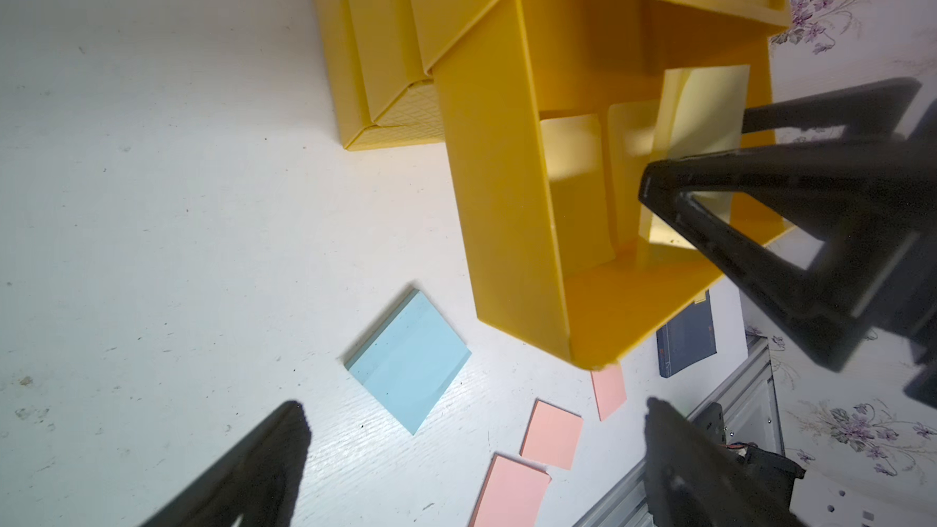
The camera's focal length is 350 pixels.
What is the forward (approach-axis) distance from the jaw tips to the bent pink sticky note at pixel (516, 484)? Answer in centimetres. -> 13.9 centimetres
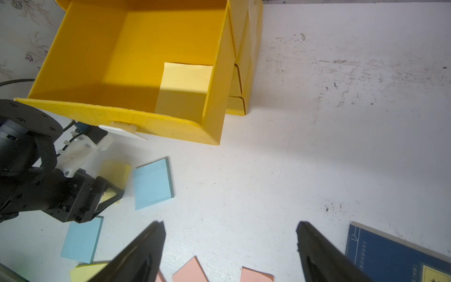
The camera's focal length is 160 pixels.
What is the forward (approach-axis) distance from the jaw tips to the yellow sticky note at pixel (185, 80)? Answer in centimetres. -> 12.9 centimetres
